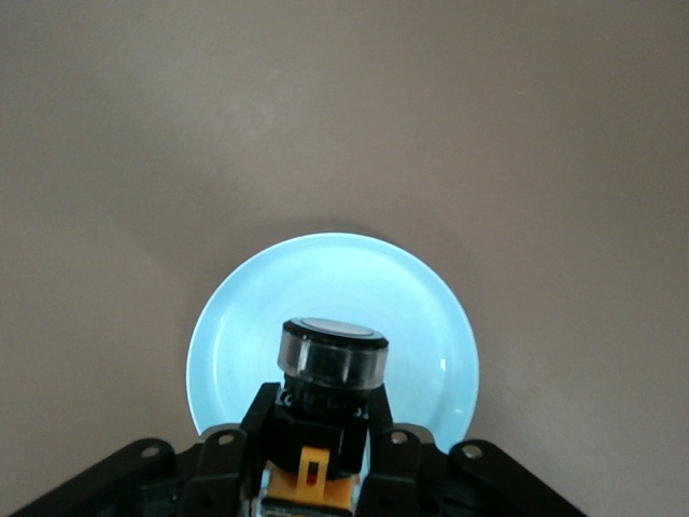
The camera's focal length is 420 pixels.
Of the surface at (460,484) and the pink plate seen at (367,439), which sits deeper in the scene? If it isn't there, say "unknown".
unknown
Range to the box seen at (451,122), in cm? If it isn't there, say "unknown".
unknown
